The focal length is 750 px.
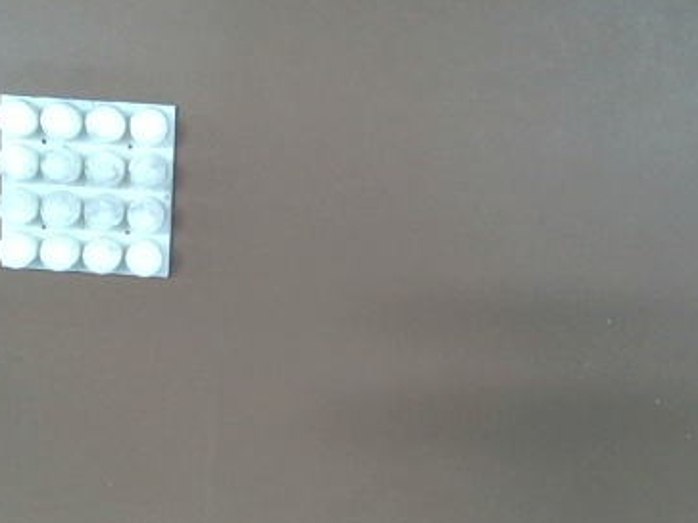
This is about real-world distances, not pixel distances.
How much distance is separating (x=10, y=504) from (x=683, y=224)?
575 mm

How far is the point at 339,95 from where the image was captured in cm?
55.1

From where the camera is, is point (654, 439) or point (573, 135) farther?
point (654, 439)

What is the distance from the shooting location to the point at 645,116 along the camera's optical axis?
1.898 feet

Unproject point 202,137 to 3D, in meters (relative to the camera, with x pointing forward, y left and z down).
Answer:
(0.545, 0.109, -0.092)

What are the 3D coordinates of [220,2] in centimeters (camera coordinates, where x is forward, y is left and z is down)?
(53.0, 9.3, -18.5)

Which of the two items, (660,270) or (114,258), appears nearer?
(114,258)

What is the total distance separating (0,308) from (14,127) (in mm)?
140

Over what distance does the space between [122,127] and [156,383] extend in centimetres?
19.9

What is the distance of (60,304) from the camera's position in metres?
0.553

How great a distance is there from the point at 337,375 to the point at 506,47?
0.274 m

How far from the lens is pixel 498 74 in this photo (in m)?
0.561

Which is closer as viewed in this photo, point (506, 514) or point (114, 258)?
point (114, 258)

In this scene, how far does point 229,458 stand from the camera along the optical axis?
1.928 feet

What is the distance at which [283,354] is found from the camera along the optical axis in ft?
1.899

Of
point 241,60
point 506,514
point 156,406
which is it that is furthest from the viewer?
point 506,514

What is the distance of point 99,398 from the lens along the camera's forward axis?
0.568 metres

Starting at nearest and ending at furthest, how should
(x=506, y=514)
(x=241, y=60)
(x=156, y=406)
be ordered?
(x=241, y=60) < (x=156, y=406) < (x=506, y=514)

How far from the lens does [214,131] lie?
54.5cm

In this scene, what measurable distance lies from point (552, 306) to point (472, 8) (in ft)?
0.757

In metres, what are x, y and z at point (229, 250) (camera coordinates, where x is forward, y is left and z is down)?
(0.561, 0.091, -0.008)

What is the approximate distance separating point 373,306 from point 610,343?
0.188 m

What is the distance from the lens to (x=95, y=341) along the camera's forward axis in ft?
1.839
